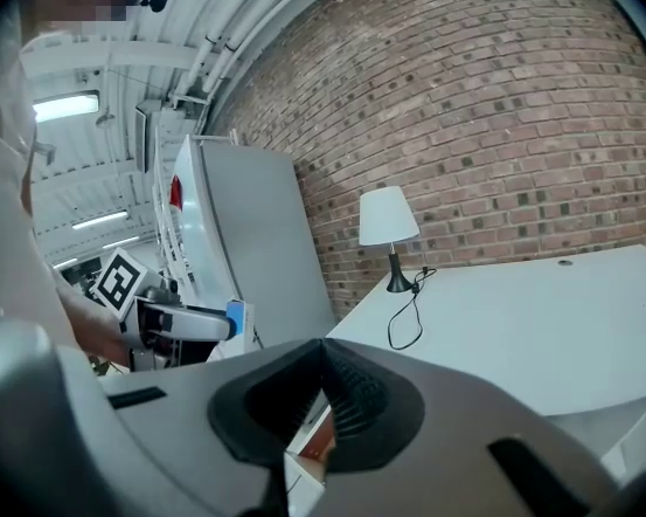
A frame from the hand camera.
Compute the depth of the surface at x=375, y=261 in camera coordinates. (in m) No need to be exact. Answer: Depth: 0.86 m.
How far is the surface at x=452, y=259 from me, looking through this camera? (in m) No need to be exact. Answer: It's 0.63 m away.
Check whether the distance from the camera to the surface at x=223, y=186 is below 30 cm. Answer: No.
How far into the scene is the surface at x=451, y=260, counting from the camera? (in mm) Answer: Approximately 634 mm.
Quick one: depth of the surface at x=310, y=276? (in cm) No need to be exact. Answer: Depth: 95 cm.
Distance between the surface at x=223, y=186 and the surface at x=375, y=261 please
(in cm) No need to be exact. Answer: Roughly 76 cm in a straight line.
